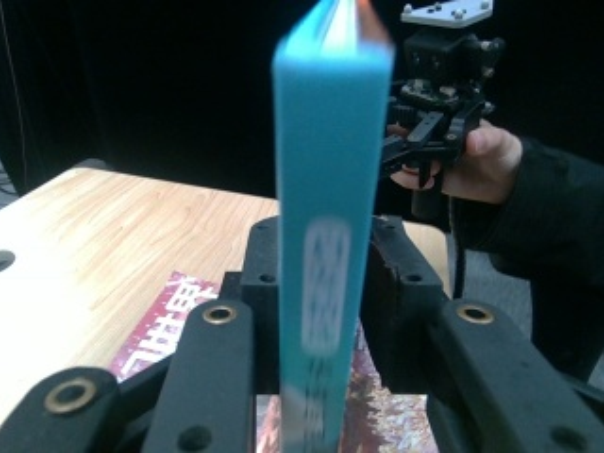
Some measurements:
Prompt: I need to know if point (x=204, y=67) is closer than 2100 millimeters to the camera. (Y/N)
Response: Y

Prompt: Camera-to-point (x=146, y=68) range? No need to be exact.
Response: 1353 millimeters

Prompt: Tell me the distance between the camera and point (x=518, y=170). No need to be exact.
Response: 348 millimeters

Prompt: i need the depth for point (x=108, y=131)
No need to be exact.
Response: 1565 millimeters

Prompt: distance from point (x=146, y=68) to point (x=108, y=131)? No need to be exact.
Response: 354 millimeters

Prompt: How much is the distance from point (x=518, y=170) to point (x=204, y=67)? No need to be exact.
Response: 1133 millimeters

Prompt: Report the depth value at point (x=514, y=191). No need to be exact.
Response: 348 millimeters

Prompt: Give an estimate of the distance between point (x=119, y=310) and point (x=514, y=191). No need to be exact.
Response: 382 millimeters

